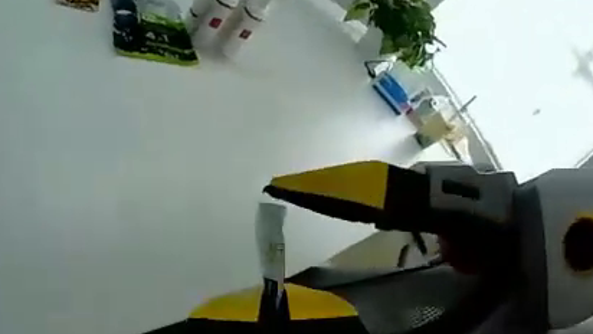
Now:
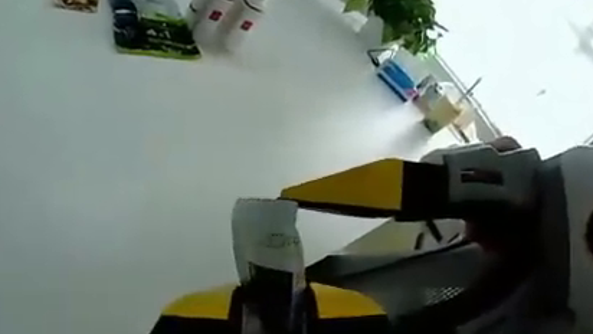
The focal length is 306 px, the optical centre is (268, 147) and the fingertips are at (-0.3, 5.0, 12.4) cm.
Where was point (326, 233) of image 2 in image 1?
[311, 242]
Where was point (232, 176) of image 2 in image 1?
[225, 180]
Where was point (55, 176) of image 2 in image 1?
[51, 176]
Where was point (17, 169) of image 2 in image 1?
[15, 167]
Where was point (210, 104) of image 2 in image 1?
[205, 111]
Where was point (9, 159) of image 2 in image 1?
[7, 157]
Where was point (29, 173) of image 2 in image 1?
[26, 172]
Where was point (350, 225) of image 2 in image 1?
[335, 231]
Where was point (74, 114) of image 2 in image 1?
[71, 116]
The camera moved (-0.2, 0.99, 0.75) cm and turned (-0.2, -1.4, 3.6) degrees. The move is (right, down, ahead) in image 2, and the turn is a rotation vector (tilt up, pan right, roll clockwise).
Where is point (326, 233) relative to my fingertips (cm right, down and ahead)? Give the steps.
Same point in image 1: (311, 242)
Lens distortion: small
Corrected for the turn = (311, 242) rotated by (0.2, 1.4, -3.6) degrees = (324, 238)
Disparity in y = 238 - 233 = 5 px, too small to triangulate
Depth: about 30.9 cm
Right of the camera: about 6.1 cm
Down from the camera: about 9.1 cm
From the fingertips = (right, down, depth) - fingertips = (6.1, 9.1, 30.9) - (-0.3, 5.0, 12.4) = (6.4, 4.1, 18.5) cm
Between the fingers? no
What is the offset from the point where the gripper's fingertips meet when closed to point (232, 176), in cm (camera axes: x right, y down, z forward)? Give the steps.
Same point in image 1: (225, 180)
Lens distortion: small
Corrected for the turn = (225, 180) rotated by (0.2, 1.4, -3.6) degrees = (235, 181)
Disparity in y = 181 - 176 = 5 px, too small to triangulate
Depth: about 28.5 cm
Right of the camera = (x - centre x) * depth / focal length = (232 - 268) * 28.5 / 306 = -3.4 cm
Down from the camera = (y - centre y) * depth / focal length = (176 - 147) * 28.5 / 306 = 2.7 cm
From the fingertips = (right, down, depth) - fingertips = (-3.4, 2.7, 28.5) - (-0.3, 5.0, 12.4) = (-3.1, -2.3, 16.1) cm
Between the fingers? no
